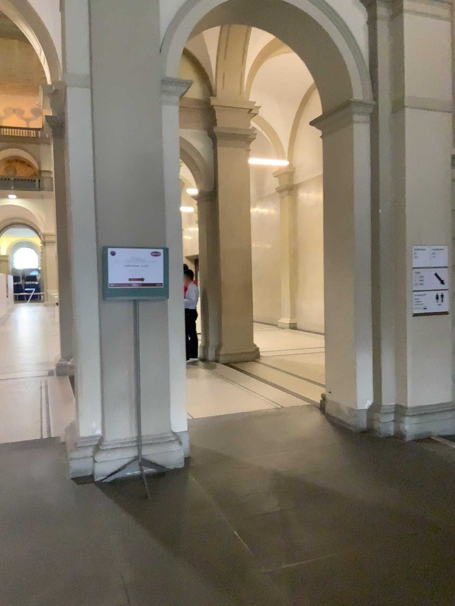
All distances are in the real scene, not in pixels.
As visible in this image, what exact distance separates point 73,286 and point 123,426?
1.23 metres

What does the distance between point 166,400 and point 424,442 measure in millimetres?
2352

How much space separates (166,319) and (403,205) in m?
2.47

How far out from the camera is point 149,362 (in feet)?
13.7

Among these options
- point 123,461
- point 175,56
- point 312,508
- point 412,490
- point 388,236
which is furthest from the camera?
point 388,236

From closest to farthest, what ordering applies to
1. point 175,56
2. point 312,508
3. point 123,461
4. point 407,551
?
point 407,551 < point 312,508 < point 123,461 < point 175,56

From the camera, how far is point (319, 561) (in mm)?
2744

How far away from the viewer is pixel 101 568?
272 centimetres

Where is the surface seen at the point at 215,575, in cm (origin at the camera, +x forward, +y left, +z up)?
(265, 6, -146)

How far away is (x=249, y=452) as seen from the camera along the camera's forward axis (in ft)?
14.4

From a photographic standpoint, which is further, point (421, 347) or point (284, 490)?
point (421, 347)

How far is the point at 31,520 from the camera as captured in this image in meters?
3.26

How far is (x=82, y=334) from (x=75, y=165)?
1377 millimetres

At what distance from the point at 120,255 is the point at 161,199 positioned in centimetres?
67

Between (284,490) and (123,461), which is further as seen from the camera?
(123,461)

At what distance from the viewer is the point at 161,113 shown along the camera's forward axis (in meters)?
4.18

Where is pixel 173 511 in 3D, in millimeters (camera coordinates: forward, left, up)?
(3346, 353, -1418)

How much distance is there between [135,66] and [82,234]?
1.40 metres

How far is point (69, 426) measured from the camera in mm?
4797

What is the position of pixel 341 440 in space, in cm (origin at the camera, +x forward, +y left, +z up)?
(465, -105, -132)

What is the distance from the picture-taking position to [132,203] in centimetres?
406

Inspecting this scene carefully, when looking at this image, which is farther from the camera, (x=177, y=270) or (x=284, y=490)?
(x=177, y=270)

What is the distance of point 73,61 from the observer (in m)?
4.08
